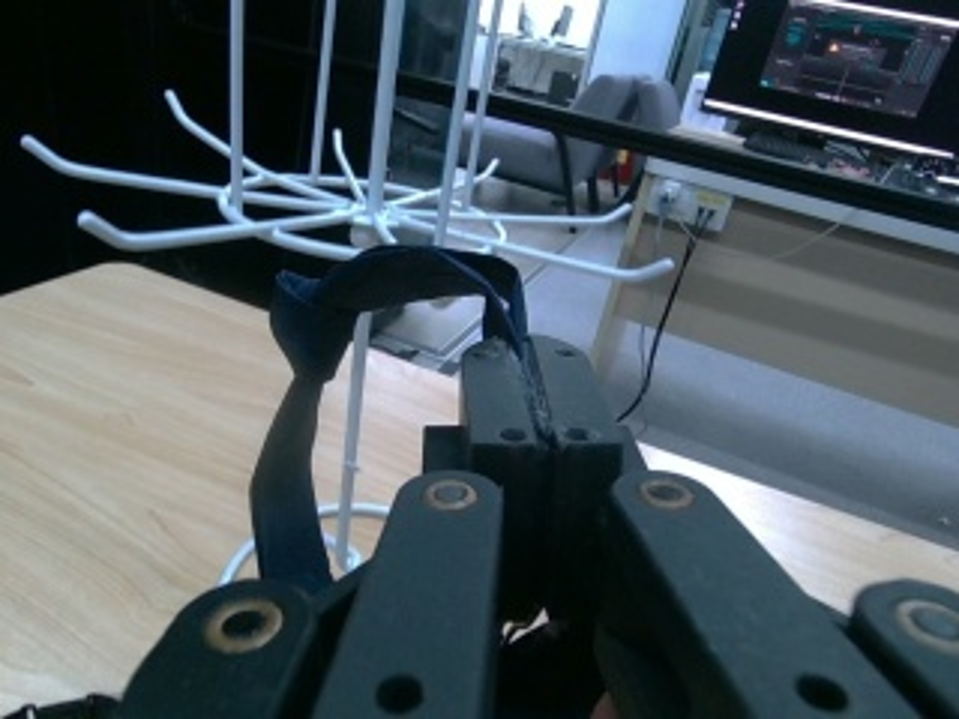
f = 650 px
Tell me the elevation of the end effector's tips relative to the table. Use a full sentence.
To bring its tips level with the table, the hand must descend 21.4 centimeters.
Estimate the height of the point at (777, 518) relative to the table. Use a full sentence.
Measured up from the table, the point at (777, 518) is at 0.0 centimeters.
